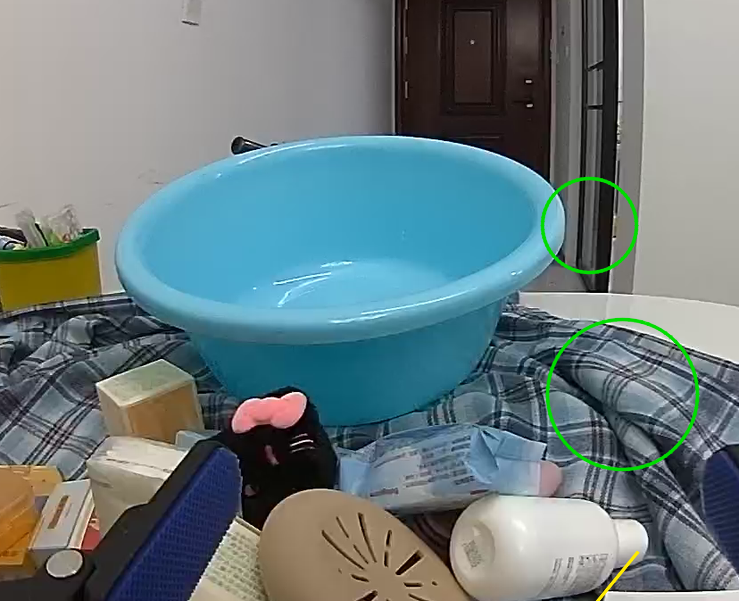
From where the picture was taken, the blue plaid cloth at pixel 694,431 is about 250 mm away.
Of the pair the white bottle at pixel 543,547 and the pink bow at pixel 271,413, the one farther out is the pink bow.
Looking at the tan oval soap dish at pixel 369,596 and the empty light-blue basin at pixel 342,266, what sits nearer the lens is the tan oval soap dish.
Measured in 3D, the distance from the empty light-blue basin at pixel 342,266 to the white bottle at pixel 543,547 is 373 mm.
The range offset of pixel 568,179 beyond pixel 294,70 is 1197 mm.
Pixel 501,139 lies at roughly 3926 mm from the camera.
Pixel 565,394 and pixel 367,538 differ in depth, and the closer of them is pixel 367,538.
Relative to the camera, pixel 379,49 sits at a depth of 3461 mm.
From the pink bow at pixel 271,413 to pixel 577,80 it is 3295 mm.
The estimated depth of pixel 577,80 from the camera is 2937 mm.
